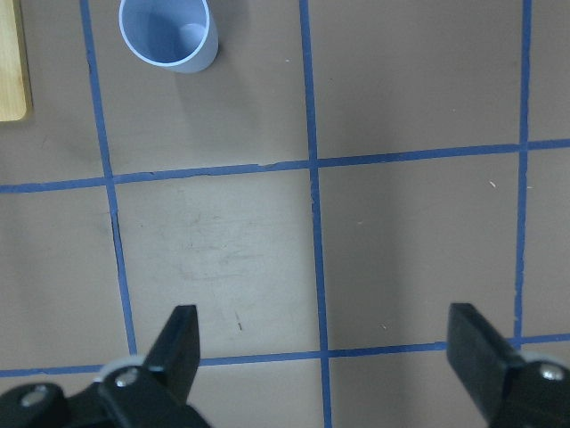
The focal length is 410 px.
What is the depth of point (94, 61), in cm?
45.6
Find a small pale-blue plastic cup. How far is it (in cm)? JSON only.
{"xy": [169, 33], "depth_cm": 43.8}
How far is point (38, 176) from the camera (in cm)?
47.4
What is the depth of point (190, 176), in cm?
47.5
